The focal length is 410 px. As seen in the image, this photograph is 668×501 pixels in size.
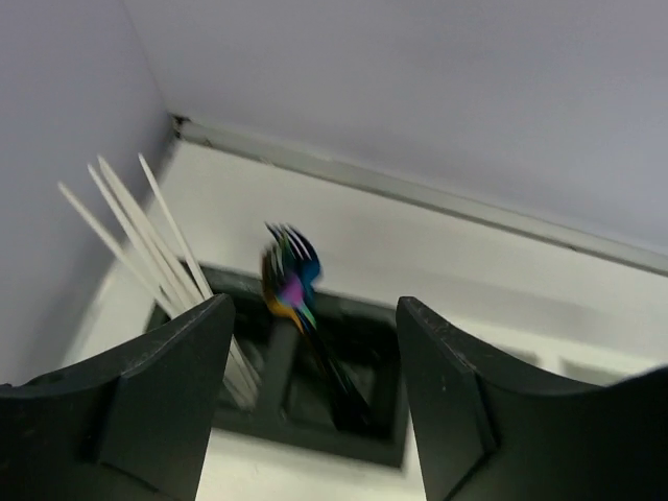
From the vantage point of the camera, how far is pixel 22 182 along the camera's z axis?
0.32 meters

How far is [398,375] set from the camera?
0.28m

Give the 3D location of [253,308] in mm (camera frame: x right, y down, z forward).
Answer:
(-55, 37, 293)

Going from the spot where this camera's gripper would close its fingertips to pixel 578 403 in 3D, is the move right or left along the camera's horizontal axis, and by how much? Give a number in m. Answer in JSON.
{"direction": "right", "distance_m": 0.031}

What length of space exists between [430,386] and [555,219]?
466 mm

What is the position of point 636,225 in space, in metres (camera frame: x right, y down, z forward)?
(0.345, -0.035, 0.455)

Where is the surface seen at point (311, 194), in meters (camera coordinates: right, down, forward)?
(-0.021, -0.071, 0.469)

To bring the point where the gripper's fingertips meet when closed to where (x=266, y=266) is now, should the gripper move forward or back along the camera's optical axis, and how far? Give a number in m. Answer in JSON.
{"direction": "forward", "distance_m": 0.090}

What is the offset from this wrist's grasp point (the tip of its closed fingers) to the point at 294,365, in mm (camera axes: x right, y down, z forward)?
(-19, 60, 139)

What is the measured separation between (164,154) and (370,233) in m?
0.27

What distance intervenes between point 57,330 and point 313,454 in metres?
0.30

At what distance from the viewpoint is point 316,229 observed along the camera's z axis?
0.45m

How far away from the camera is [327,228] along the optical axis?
0.46 m

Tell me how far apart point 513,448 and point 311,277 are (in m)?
0.21

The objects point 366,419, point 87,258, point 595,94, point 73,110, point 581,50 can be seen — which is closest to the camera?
point 366,419

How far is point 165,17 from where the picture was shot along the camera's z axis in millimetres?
375

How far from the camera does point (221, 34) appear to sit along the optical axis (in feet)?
1.23

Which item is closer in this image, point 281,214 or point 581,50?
point 581,50

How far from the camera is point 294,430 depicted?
0.844 ft

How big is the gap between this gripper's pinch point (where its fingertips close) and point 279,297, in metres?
0.11

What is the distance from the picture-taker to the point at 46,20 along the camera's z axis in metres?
0.31

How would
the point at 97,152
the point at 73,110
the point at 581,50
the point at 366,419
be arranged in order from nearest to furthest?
the point at 366,419
the point at 581,50
the point at 73,110
the point at 97,152

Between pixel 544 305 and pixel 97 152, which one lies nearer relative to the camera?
pixel 97 152

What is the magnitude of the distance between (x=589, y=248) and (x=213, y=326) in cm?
48.9

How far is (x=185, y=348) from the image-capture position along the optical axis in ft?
0.33

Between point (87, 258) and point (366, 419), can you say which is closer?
point (366, 419)

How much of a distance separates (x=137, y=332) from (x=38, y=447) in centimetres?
38.1
